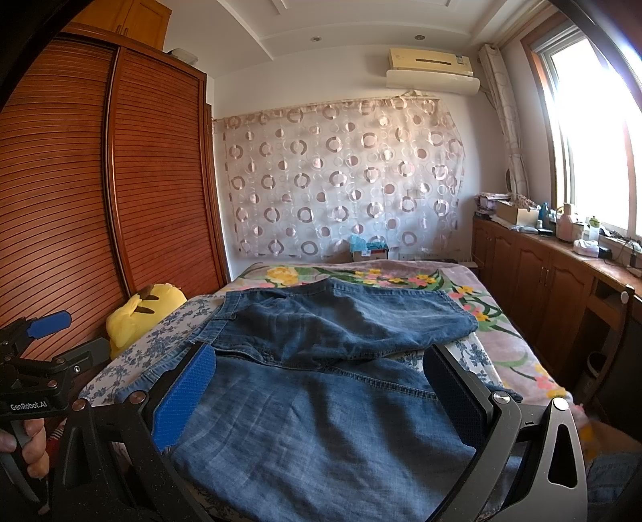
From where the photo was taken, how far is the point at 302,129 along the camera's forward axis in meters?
2.045

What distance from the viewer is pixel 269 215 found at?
2320 mm

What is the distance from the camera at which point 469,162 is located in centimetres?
176.8

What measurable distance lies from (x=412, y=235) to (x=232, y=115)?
2067mm

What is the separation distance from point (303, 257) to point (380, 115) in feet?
4.864

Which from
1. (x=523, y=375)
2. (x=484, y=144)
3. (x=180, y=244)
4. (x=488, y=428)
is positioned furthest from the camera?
(x=484, y=144)

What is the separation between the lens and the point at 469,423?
7.8cm

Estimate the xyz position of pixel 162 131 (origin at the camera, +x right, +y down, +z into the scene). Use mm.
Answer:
(-796, -792, 1027)

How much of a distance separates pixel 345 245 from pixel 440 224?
853 millimetres

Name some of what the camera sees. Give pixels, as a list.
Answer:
- box (367, 253)
- pants (321, 409)

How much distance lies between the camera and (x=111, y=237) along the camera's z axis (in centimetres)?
83.8

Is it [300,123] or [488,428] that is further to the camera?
[300,123]

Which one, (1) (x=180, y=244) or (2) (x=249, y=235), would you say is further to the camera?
(2) (x=249, y=235)

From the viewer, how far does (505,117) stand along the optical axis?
1.407 meters

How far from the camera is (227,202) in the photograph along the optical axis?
2379mm

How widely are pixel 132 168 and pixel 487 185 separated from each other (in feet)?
8.313

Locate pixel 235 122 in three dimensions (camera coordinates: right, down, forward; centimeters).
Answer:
(-75.9, -156.6, 211.2)

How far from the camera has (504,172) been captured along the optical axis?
168.8 centimetres
